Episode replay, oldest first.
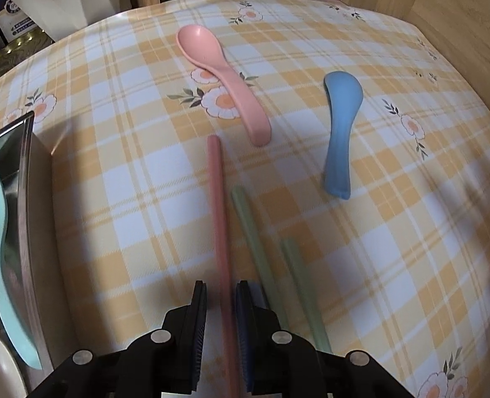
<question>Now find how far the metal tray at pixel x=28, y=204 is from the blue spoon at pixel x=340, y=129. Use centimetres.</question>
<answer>20.6</answer>
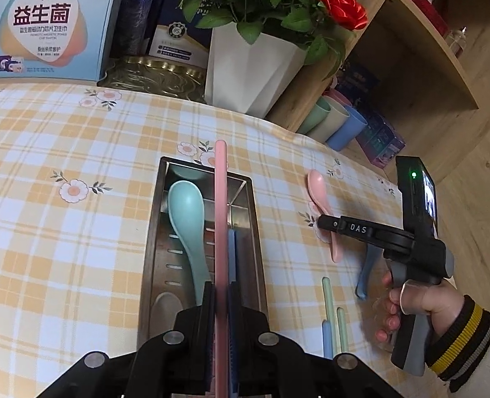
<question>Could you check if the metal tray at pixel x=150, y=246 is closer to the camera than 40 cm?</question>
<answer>Yes.</answer>
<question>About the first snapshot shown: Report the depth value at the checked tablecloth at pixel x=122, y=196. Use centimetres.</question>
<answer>14.3</answer>
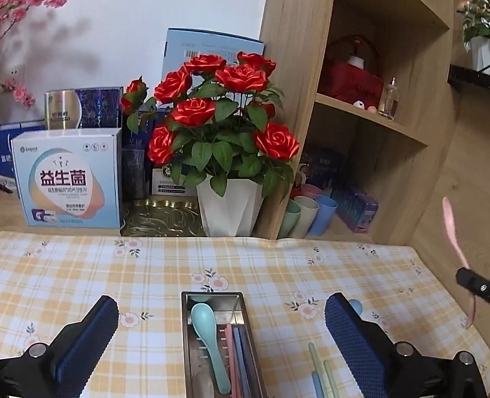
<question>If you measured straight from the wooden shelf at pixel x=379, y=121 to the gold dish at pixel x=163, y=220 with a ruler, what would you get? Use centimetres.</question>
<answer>58.7</answer>
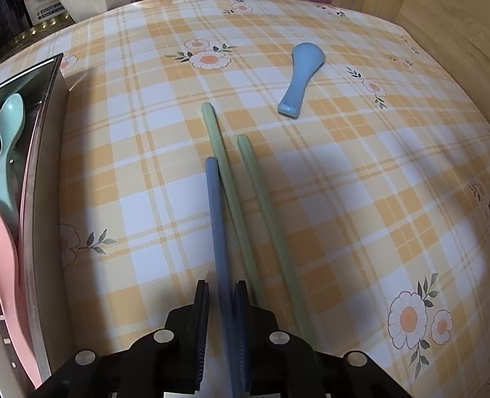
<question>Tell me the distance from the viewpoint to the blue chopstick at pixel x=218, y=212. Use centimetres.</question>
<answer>14.5</answer>
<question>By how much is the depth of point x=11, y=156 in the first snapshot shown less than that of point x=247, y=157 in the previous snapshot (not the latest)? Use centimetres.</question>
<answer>30.9</answer>
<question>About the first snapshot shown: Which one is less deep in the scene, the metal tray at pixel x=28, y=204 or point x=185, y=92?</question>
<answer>metal tray at pixel x=28, y=204</answer>
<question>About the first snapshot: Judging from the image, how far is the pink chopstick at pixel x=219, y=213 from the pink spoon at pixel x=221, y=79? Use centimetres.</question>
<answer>10.2</answer>
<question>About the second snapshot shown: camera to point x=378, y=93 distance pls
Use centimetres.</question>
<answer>74.2</answer>
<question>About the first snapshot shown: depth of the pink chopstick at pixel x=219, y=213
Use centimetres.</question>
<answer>14.5</answer>
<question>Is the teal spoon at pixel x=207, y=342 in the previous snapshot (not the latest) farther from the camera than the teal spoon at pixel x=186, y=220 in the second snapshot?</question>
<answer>Yes.</answer>
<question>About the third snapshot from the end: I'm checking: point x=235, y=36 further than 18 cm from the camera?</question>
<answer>Yes.</answer>
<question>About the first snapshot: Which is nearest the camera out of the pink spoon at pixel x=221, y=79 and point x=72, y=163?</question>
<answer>point x=72, y=163</answer>
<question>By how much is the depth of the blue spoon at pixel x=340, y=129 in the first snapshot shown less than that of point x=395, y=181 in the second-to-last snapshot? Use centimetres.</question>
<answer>53.0</answer>
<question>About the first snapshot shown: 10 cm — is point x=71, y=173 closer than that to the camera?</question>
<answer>No.</answer>
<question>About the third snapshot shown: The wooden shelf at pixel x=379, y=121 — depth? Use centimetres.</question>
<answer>50.6</answer>
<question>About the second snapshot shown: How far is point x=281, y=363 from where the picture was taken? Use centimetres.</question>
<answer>6.4</answer>
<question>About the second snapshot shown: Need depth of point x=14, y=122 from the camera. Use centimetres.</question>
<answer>22.3</answer>
